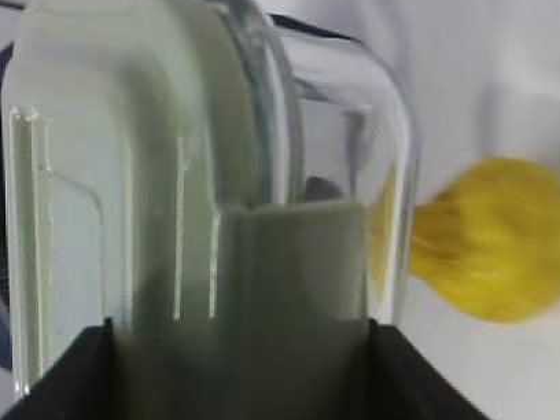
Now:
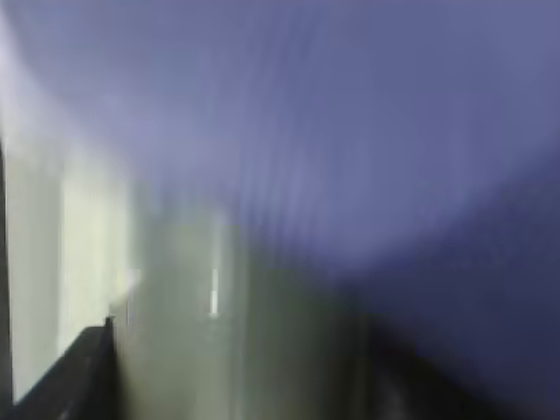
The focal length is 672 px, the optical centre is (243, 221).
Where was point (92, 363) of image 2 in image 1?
on the gripper
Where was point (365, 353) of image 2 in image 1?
on the gripper
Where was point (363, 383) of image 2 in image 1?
on the gripper
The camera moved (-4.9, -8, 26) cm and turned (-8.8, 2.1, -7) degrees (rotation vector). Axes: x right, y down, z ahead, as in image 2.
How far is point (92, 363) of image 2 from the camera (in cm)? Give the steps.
Match in image 1: it moves with the camera, so can't triangulate
Depth by eye: about 9.8 cm
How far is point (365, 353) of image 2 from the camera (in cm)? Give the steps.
Match in image 1: it moves with the camera, so can't triangulate
Depth by eye: about 10.3 cm
